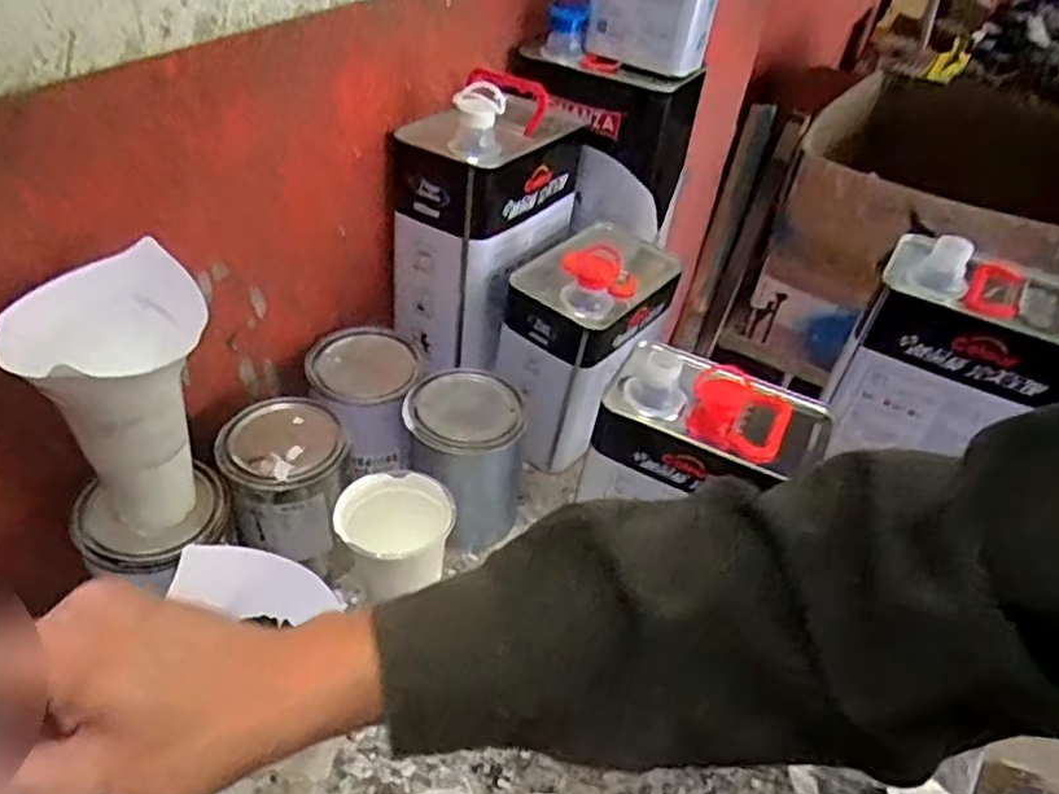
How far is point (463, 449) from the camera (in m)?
0.671
